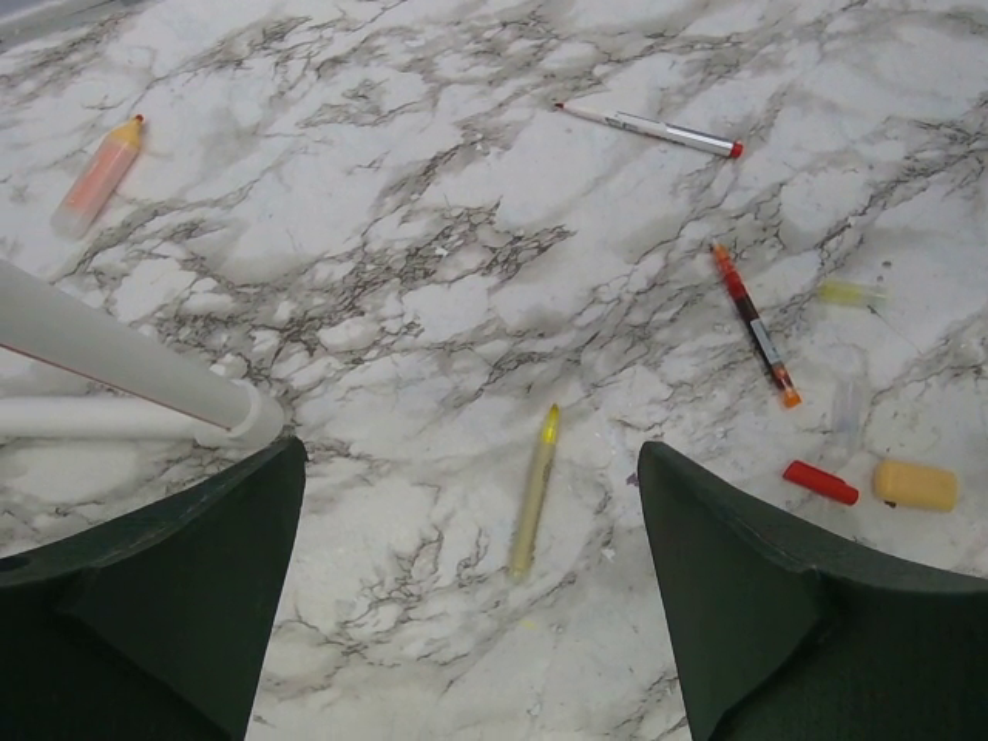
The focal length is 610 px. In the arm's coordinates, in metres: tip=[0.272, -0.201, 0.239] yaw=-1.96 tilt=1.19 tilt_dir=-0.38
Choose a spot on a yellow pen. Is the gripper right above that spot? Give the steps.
Yellow pen: at (522, 548)
Spot straight below the gripper: (498, 524)
Offset right in the image: about 0.015 m
Offset up in the image: about -0.015 m
Image right, in the arm's axes = (cos(yaw), sin(yaw)) = (cos(-1.96), sin(-1.96)) = (-0.379, -0.925)
Image up, in the arm's axes = (-sin(yaw), cos(yaw)) = (0.925, -0.379)
Move = offset right * image right + offset up * image up = 0.015 * (-0.379, -0.925) + (-0.015) * (0.925, -0.379) = (-0.020, -0.008) m
New position = tip + move = (0.272, -0.201) + (-0.020, -0.008) = (0.252, -0.209) m
Distance to move = sqrt((-0.020)^2 + (-0.008)^2) = 0.022 m
Lined up (within 0.02 m)? 0.022 >= 0.02, so no
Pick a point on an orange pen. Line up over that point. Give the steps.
Orange pen: at (77, 212)
Spot straight below the gripper: (498, 524)
Offset right in the image: about -0.294 m
Offset up in the image: about 0.210 m
Image right, in the arm's axes = (cos(yaw), sin(yaw)) = (cos(-1.96), sin(-1.96)) = (-0.379, -0.925)
Image up, in the arm's axes = (-sin(yaw), cos(yaw)) = (0.925, -0.379)
Move = offset right * image right + offset up * image up = -0.294 * (-0.379, -0.925) + 0.210 * (0.925, -0.379) = (0.306, 0.192) m
New position = tip + move = (0.272, -0.201) + (0.306, 0.192) = (0.578, -0.009) m
Distance to move = sqrt(0.306^2 + 0.192^2) = 0.361 m
Lined up already (within 0.02 m)? 0.361 >= 0.02, so no
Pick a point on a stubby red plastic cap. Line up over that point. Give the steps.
Stubby red plastic cap: at (814, 479)
Spot straight below the gripper: (498, 524)
Offset right in the image: about 0.187 m
Offset up in the image: about 0.025 m
Image right, in the arm's axes = (cos(yaw), sin(yaw)) = (cos(-1.96), sin(-1.96)) = (-0.379, -0.925)
Image up, in the arm's axes = (-sin(yaw), cos(yaw)) = (0.925, -0.379)
Move = offset right * image right + offset up * image up = 0.187 * (-0.379, -0.925) + 0.025 * (0.925, -0.379) = (-0.048, -0.182) m
New position = tip + move = (0.272, -0.201) + (-0.048, -0.182) = (0.224, -0.383) m
Distance to move = sqrt((-0.048)^2 + (-0.182)^2) = 0.188 m
Lined up already (within 0.02 m)? 0.188 >= 0.02, so no
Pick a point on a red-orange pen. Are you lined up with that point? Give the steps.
Red-orange pen: at (774, 362)
Spot straight below the gripper: (498, 524)
Offset right in the image: about 0.172 m
Offset up in the image: about 0.098 m
Image right, in the arm's axes = (cos(yaw), sin(yaw)) = (cos(-1.96), sin(-1.96)) = (-0.379, -0.925)
Image up, in the arm's axes = (-sin(yaw), cos(yaw)) = (0.925, -0.379)
Move = offset right * image right + offset up * image up = 0.172 * (-0.379, -0.925) + 0.098 * (0.925, -0.379) = (0.025, -0.196) m
New position = tip + move = (0.272, -0.201) + (0.025, -0.196) = (0.297, -0.397) m
Distance to move = sqrt(0.025^2 + (-0.196)^2) = 0.198 m
Lined up (within 0.02 m)? 0.198 >= 0.02, so no
